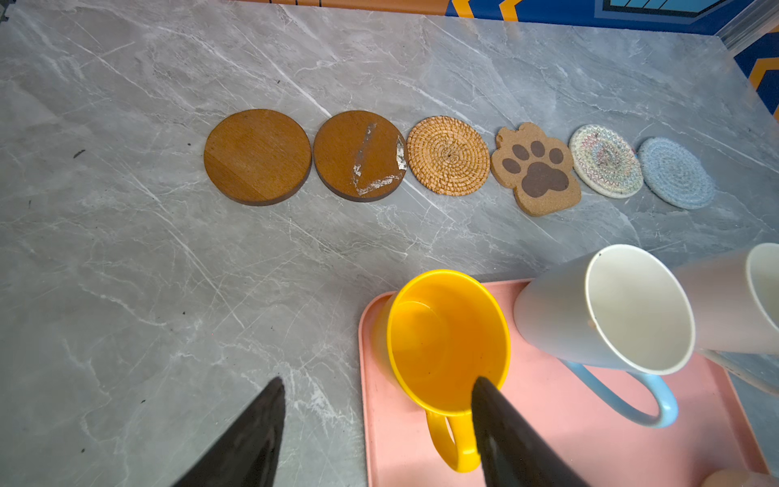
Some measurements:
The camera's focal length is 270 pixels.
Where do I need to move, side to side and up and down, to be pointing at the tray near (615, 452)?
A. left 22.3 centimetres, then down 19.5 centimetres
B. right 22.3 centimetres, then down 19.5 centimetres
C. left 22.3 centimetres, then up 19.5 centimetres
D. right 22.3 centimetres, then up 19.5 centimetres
B.
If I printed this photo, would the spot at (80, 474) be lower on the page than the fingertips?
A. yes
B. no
A.
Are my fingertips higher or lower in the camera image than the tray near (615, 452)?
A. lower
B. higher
B.
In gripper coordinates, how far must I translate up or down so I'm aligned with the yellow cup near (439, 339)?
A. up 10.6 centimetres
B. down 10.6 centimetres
B.
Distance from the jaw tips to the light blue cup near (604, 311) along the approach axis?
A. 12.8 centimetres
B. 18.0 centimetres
A.
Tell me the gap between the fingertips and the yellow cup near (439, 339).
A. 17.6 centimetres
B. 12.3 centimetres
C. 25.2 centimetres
A.
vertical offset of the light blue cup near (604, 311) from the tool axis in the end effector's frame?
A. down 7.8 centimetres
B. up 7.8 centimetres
A.
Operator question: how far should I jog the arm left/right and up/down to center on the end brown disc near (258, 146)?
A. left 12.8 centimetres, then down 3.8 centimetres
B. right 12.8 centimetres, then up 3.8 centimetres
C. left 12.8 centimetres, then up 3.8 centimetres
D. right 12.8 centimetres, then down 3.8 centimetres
C.
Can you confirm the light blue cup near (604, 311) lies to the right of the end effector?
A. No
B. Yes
B.
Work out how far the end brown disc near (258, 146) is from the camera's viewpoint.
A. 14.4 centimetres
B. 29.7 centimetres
B.
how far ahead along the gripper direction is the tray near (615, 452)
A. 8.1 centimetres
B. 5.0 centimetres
A.
